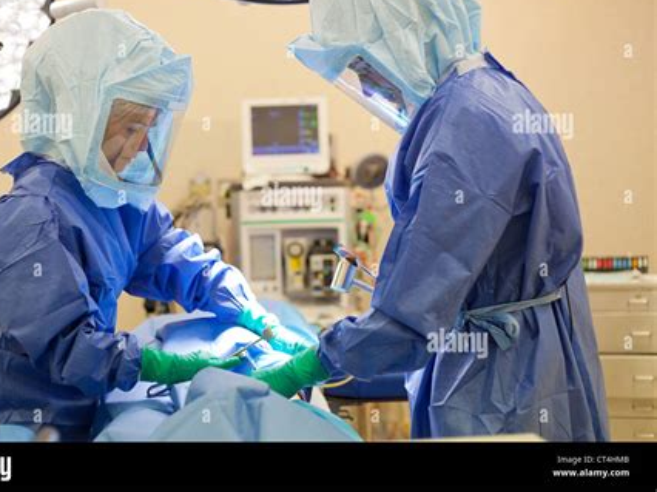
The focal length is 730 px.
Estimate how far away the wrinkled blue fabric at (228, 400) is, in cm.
104.2
